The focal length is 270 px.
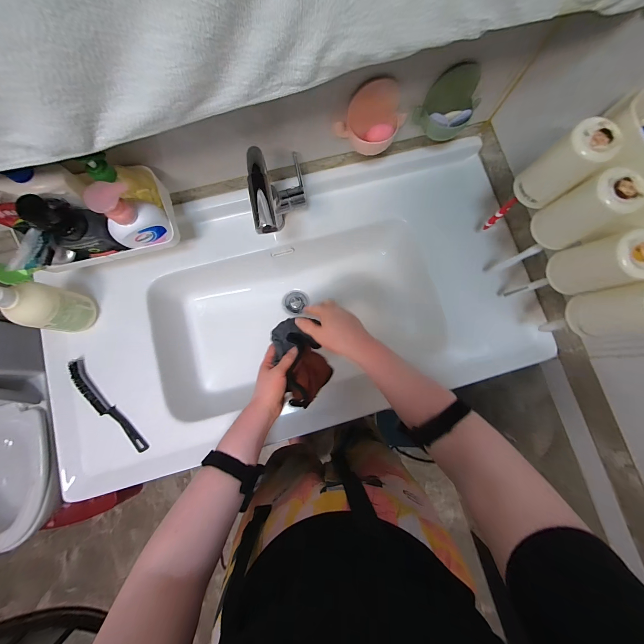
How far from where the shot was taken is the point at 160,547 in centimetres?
30.4

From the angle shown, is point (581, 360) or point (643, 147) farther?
point (581, 360)

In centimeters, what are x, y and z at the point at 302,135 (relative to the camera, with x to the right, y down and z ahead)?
(-3.6, -34.9, 51.2)

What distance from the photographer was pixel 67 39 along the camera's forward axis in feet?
0.672

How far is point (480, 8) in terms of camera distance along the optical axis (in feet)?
0.856

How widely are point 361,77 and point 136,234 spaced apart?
44.6cm

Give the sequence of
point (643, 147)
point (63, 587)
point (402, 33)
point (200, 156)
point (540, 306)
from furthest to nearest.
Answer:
point (63, 587) > point (540, 306) > point (200, 156) > point (643, 147) > point (402, 33)

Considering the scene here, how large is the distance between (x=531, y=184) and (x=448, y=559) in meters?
0.567

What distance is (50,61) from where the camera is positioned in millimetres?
210

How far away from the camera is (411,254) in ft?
2.163

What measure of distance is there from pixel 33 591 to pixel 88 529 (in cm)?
26.7

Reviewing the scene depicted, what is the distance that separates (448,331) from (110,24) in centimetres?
66.6

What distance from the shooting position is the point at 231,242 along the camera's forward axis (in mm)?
667

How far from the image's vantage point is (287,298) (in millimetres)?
759

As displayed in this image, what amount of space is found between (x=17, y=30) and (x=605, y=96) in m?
0.674

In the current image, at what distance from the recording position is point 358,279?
74.0 cm

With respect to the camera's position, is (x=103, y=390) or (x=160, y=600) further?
(x=103, y=390)

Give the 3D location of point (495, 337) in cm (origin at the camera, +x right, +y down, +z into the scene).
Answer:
(39.2, 3.5, 61.9)

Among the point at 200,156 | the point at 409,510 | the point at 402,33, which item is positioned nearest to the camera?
the point at 402,33

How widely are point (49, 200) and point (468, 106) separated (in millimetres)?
713

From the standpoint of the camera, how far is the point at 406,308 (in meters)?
0.691

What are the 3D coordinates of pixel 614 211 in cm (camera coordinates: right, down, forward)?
(35.1, -13.2, 32.8)

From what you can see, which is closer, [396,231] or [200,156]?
[200,156]
